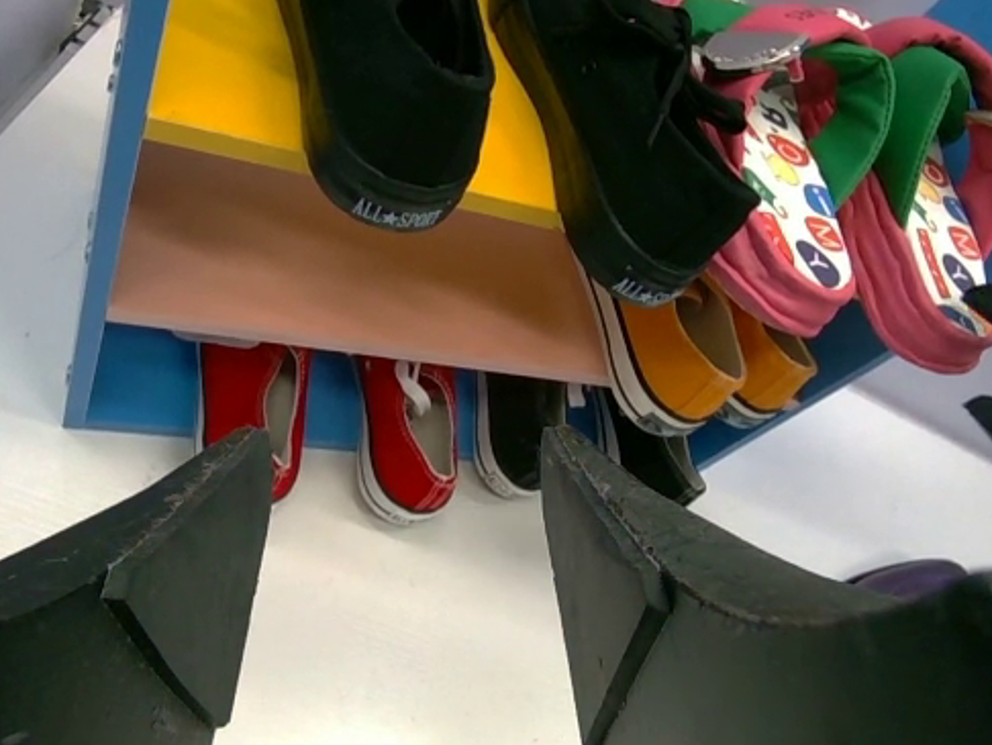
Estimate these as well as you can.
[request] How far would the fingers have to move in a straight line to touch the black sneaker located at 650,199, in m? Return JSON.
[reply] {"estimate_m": 0.210}
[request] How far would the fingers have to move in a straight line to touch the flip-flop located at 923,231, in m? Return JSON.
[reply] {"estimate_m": 0.400}
